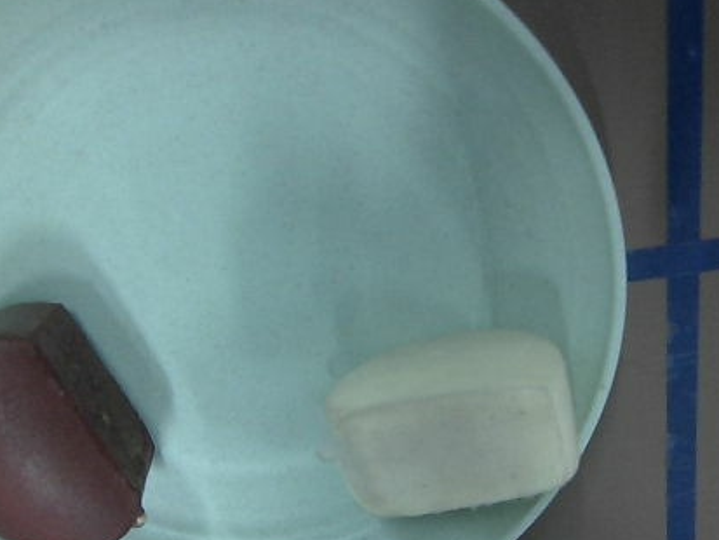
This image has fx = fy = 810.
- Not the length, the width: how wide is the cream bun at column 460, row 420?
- Probably around 6.1cm.
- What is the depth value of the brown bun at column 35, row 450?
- Its depth is about 19.2cm.
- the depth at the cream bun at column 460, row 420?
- The cream bun at column 460, row 420 sits about 19.8cm away.
